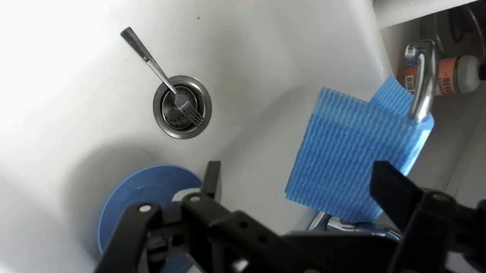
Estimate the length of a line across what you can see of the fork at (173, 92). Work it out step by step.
Physical size: about 20.5 cm
Endpoints: (123, 30), (202, 127)
Size in pixels = sqrt((202 - 123)^2 + (127 - 30)^2) = 125 px
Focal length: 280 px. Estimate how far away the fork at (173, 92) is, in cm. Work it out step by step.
Distance = focal length * physical size / size in pixels = 280 * 20.5 / 125 = 45.9 cm
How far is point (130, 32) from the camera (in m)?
0.432
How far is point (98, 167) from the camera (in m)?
0.419
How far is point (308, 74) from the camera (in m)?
0.606
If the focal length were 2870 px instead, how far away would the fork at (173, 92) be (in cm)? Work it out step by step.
Distance = focal length * physical size / size in pixels = 2870 * 20.5 / 125 = 470.7 cm
